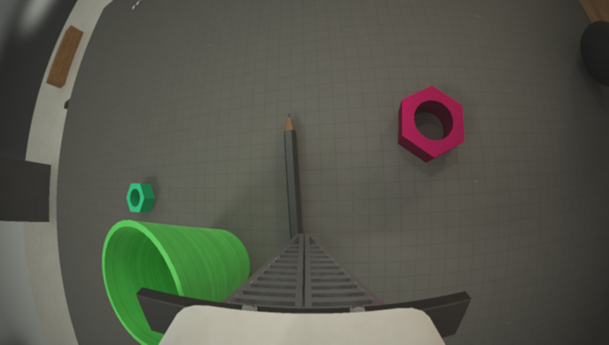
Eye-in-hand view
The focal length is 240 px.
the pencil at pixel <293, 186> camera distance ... 0.153 m.
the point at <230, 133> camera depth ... 0.179 m.
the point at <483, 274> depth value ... 0.122 m.
